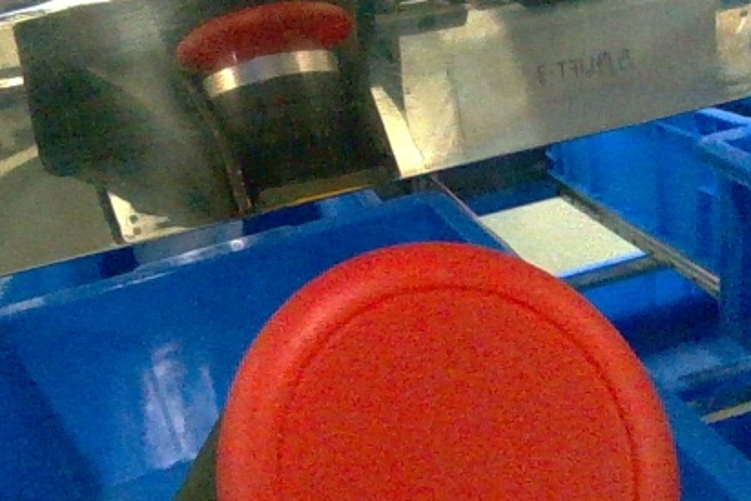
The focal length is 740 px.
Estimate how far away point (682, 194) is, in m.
0.73
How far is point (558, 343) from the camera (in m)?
0.07
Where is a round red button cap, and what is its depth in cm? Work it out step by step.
Pixel: (447, 452)
Endpoints: (219, 443), (671, 443)
Apparent span = 671 - 219 = 452 px
Real span ≈ 4.0 cm
Distance from the camera = focal length × real span / apparent span = 740 × 4.0 / 452 = 6.5 cm
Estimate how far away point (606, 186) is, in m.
0.87
